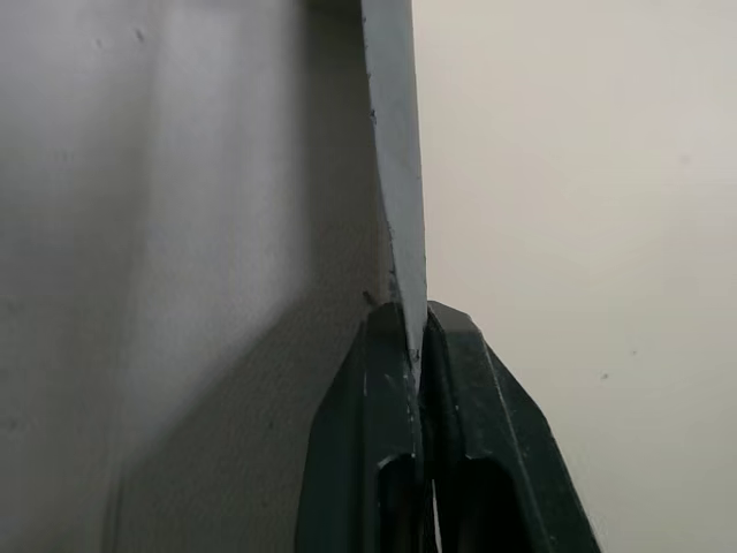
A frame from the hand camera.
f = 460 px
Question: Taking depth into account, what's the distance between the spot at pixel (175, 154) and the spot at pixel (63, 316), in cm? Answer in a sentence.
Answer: A straight line from the spot at pixel (175, 154) to the spot at pixel (63, 316) would be 4.7 cm long.

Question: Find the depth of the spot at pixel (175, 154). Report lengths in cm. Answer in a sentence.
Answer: In camera coordinates, the spot at pixel (175, 154) has a depth of 11.7 cm.

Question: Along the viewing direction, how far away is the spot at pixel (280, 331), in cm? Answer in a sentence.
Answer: The distance between the camera and the spot at pixel (280, 331) comes out to 10.2 cm.

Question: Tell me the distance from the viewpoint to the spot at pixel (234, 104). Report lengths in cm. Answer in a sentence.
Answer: The spot at pixel (234, 104) has a depth from the camera of 12.3 cm.

